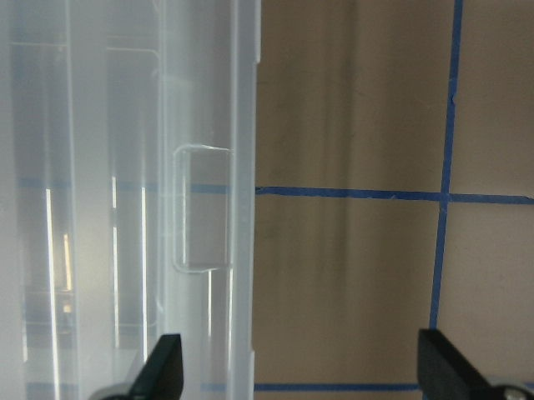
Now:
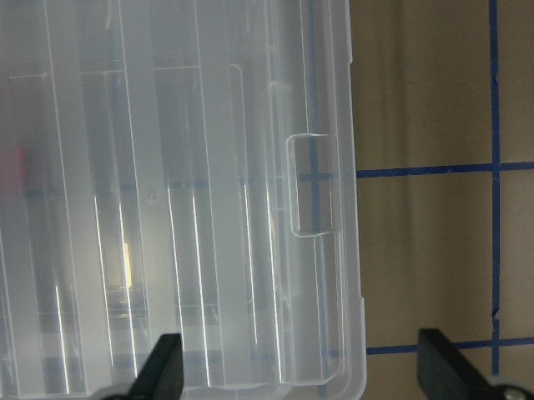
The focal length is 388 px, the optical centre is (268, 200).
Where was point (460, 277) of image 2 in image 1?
[396, 314]
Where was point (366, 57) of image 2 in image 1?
[312, 60]
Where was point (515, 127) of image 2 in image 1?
[469, 155]
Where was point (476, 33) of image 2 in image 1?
[436, 46]
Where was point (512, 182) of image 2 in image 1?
[460, 215]
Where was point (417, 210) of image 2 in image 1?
[355, 237]
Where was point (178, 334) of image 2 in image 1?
on the gripper
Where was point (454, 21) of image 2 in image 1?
[413, 30]
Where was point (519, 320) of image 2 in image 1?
hidden
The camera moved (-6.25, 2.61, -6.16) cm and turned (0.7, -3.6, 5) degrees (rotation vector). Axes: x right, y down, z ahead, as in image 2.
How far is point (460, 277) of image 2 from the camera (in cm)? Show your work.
Match in image 1: (396, 314)
Lens distortion: small
Without the rotation = (396, 314) rotated by (-0.7, 3.6, -5) degrees = (434, 309)
Disparity in y = 309 - 277 = 32 px
Pixels from centre = 309 - 200 = 109 px
Depth = (focal length * move down - pixels from centre * move ahead) / disparity = (388 * 2.61 - 109 * (-6.16)) / 32 = (1012.68 - (-671.44)) / 32 = 1684.12 / 32 = 52.6 cm
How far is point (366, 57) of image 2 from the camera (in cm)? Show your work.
Match in image 1: (312, 60)
Lens distortion: small
Without the rotation = (312, 60) rotated by (-0.7, 3.6, -5) degrees = (324, 60)
Disparity in x = 324 - 366 = -42 px
Pixels from centre = 324 - 268 = 56 px
Depth = (focal length * move right - pixels from centre * move ahead) / disparity = (388 * (-6.25) - 56 * (-6.16)) / (-42) = (-2425 - (-344.96)) / (-42) = -2080.04 / (-42) = 49.5 cm
